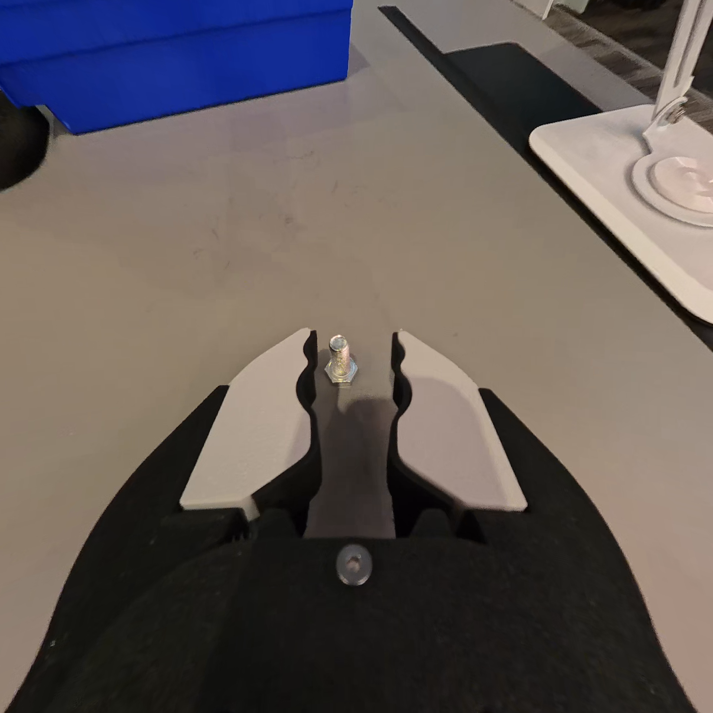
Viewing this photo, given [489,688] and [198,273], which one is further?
[198,273]

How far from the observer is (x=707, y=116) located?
1.663 metres

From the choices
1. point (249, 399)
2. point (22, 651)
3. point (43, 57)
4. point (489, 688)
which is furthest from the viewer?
point (43, 57)

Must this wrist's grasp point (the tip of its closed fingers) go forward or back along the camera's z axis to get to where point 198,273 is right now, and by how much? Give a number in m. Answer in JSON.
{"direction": "forward", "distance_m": 0.060}

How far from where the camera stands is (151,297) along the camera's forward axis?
0.638 ft

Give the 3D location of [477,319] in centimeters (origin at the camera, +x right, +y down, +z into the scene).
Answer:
(7.7, -2.3, 19.0)

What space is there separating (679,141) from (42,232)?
524 mm

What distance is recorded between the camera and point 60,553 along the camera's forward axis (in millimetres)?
135

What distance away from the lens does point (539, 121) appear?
0.285 meters

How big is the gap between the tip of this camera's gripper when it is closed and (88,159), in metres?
0.296

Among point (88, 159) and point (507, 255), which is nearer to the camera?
point (507, 255)

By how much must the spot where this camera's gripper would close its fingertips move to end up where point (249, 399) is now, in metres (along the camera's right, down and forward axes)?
(-0.030, 0.022, -0.056)

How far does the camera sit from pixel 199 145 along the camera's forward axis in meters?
0.262

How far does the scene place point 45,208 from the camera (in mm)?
227

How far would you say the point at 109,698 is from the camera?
36 mm

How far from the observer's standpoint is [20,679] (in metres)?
0.117

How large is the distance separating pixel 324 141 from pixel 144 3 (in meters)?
0.148

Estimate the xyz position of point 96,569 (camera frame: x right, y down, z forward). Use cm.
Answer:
(-4.4, 3.6, 5.1)

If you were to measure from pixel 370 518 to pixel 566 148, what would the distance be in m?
0.335

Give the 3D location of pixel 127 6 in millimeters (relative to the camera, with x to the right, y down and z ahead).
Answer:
(-163, -250, 213)

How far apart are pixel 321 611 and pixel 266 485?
2.7 centimetres

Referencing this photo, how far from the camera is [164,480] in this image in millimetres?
65

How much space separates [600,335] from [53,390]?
1.060 feet

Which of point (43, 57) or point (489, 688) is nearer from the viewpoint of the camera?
point (489, 688)

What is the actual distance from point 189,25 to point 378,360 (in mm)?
303

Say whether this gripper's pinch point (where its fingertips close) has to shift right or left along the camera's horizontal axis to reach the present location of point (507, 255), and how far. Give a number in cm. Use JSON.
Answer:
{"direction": "right", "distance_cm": 10.9}

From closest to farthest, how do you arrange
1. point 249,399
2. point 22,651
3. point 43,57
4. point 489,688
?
point 489,688, point 249,399, point 22,651, point 43,57
